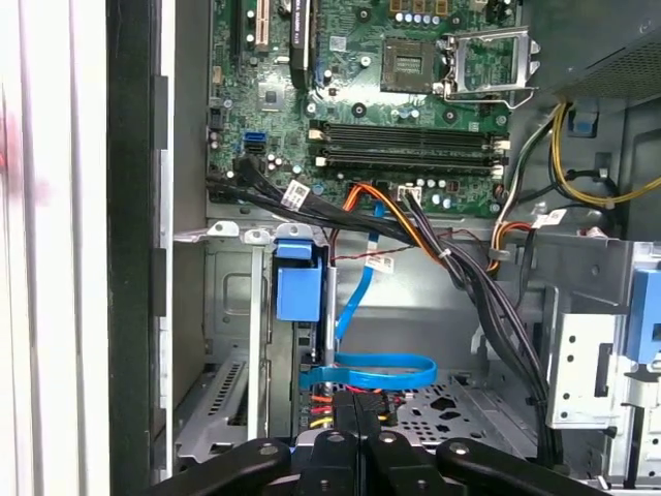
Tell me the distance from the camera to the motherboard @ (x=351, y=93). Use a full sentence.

The z-distance from the camera to the motherboard @ (x=351, y=93) is 33.3 cm.

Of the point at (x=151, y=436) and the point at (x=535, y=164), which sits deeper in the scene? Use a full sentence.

Checking the point at (x=151, y=436) against the point at (x=535, y=164), the farther from the camera turns out to be the point at (x=535, y=164).

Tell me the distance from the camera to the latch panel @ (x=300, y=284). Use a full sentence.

The picture puts the latch panel @ (x=300, y=284) at a depth of 20.2 cm.

